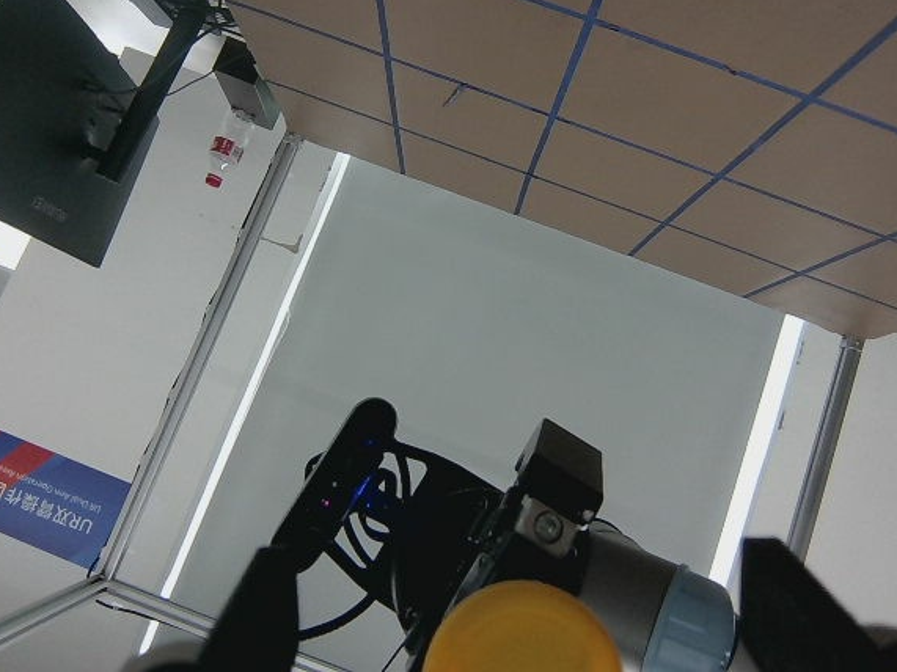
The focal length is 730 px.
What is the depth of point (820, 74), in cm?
70.5
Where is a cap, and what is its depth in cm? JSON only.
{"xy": [522, 628], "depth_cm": 15.1}
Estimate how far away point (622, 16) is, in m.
0.73
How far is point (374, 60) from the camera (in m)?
1.01
